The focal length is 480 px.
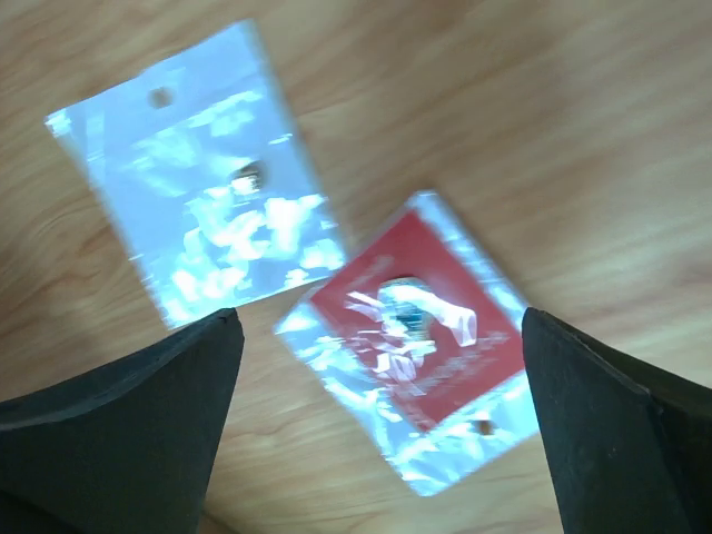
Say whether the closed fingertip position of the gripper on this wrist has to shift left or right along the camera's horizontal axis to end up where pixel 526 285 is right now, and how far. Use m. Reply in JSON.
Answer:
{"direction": "right", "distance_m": 0.066}

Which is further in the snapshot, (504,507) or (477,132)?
(504,507)

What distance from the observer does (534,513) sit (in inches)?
8.54

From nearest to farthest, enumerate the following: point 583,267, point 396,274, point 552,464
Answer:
1. point 552,464
2. point 583,267
3. point 396,274

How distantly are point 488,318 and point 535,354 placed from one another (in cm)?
6.1

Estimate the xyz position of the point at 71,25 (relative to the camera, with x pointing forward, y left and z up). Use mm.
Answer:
(210, 123, 105)

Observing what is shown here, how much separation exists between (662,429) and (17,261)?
29.9 centimetres

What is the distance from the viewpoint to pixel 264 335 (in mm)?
230

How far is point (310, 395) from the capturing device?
0.765 ft

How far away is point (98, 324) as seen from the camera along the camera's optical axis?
10.21 inches

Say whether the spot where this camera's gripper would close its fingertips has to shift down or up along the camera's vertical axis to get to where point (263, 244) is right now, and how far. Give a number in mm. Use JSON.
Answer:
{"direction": "up", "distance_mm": 27}

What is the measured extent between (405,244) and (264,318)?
0.08 metres

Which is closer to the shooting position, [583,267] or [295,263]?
[583,267]

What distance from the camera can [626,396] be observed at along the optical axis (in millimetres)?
82

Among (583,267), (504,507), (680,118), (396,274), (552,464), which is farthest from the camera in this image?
(504,507)

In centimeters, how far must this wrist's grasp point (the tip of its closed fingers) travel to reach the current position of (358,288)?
5.9

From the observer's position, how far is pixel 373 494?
9.48 inches

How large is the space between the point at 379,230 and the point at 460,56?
7.3 centimetres

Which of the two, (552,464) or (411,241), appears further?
(411,241)

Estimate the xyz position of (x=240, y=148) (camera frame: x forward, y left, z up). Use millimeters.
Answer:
(203, 48, 50)

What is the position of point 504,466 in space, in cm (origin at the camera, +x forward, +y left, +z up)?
(21.5, -6.8, -9.1)

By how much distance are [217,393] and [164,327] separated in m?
0.13

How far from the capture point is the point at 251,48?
7.44 inches

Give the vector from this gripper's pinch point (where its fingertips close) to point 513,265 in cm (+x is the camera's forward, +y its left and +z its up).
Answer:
(3.6, -6.0, 1.8)

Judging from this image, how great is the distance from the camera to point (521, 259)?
18.4 centimetres

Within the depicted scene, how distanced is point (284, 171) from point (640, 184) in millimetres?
137

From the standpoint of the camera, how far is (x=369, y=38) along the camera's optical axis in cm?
17.6
